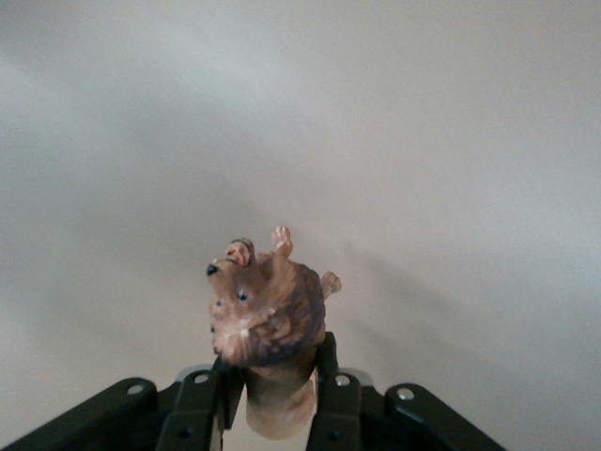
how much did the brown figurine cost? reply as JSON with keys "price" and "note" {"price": null, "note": "can't tell the price from a photo"}
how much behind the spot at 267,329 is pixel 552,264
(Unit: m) 0.11m.
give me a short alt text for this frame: Animal figurine between black gripper fingers
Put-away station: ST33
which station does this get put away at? Station ST33
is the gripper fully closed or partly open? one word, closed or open open
